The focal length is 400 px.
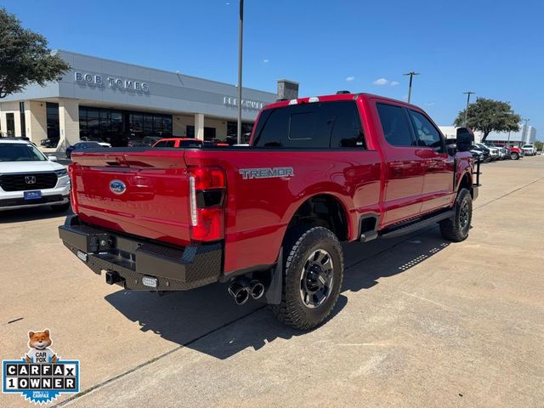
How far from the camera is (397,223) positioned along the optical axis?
4.84 metres

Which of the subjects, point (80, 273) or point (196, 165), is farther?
point (80, 273)

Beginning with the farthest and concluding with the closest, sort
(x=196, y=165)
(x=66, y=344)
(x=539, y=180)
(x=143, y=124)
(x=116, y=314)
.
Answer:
(x=143, y=124) > (x=539, y=180) > (x=116, y=314) > (x=66, y=344) > (x=196, y=165)

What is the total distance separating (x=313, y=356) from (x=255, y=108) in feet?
144

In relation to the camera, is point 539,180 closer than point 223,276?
No

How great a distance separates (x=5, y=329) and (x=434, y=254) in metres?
5.52

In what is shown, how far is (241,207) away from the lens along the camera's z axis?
2707mm

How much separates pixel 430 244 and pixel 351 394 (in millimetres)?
4653

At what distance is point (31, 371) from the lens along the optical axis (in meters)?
2.94

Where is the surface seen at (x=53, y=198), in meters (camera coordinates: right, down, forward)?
(-4.44, -0.11, 8.05)

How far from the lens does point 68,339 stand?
3.31 m

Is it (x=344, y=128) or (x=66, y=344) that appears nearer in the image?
(x=66, y=344)

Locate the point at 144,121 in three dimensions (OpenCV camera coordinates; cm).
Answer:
(-1314, -843, 4072)

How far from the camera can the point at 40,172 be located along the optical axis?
7.86 m

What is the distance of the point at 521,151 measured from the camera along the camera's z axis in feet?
198

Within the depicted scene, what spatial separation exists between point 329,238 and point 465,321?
5.15ft

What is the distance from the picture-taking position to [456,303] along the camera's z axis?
4176 mm

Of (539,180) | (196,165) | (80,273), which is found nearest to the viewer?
(196,165)

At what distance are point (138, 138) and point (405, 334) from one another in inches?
1586

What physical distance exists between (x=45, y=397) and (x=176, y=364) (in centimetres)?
87

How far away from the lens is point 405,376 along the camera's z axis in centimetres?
286

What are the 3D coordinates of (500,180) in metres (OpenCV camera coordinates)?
(11.14, -1.14, 19.34)

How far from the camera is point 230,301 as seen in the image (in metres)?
4.17
